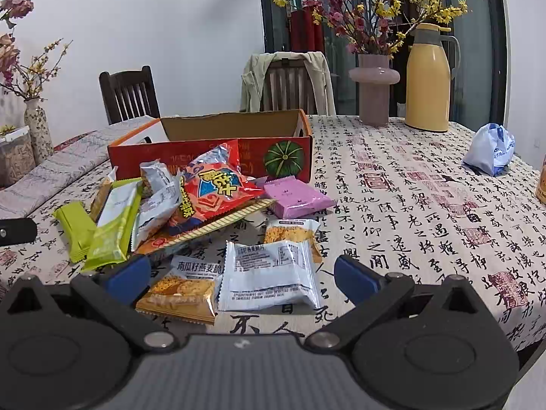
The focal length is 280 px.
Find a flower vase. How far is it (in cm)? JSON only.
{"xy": [34, 112], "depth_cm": 59.1}
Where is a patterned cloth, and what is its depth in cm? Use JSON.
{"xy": [412, 211], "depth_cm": 30.9}
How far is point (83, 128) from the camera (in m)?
0.959
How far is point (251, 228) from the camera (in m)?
0.313
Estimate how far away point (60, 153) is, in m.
0.629
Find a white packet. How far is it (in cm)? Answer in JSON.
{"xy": [268, 275], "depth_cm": 21.6}
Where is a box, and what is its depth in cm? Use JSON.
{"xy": [275, 141], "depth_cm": 38.3}
